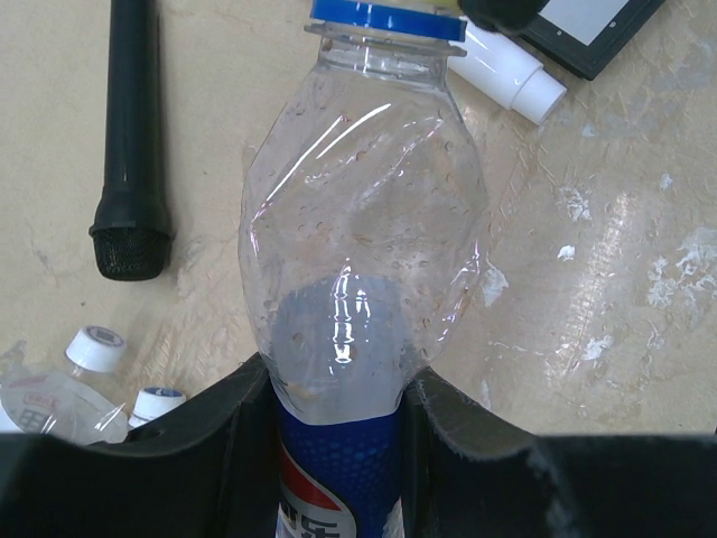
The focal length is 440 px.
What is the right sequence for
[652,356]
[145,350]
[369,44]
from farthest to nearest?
[145,350]
[652,356]
[369,44]

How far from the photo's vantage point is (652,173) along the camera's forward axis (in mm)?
259

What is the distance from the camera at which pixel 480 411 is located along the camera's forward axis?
0.276 feet

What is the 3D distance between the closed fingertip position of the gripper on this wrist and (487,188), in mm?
174

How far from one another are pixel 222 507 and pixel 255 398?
1.01 inches

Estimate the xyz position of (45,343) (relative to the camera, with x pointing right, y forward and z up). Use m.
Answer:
(-0.248, 0.335, -0.055)

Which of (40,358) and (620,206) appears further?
(40,358)

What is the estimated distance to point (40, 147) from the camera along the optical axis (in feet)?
1.165

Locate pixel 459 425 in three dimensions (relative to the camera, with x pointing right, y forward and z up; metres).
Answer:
(0.016, 0.076, -0.027)

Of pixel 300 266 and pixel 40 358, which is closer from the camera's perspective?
pixel 300 266

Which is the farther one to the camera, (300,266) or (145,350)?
(145,350)

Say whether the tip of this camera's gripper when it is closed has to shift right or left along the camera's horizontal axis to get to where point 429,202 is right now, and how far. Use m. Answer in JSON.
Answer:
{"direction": "right", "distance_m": 0.021}

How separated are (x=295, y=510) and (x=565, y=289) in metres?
0.213

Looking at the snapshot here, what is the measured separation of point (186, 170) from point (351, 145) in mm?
281

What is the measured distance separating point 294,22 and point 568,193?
0.229 metres

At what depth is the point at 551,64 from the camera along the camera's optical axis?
0.893 feet

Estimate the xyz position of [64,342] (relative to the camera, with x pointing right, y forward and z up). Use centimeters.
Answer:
(-23.1, 33.1, -5.4)

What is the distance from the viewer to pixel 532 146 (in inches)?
10.80

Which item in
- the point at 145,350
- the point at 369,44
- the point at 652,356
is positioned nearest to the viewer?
the point at 369,44

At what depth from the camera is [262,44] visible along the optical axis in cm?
32.2

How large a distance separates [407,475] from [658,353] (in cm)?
22.2

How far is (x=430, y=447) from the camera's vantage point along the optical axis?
0.063 m

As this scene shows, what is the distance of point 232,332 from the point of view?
30.3cm

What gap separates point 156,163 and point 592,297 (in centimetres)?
30.5

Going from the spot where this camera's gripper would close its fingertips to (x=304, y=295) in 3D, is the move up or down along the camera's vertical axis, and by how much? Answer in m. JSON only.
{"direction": "up", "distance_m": 0.020}

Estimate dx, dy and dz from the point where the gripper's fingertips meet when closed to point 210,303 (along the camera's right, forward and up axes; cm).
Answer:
(-10.2, 16.1, 0.3)

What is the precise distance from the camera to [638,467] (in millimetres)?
32
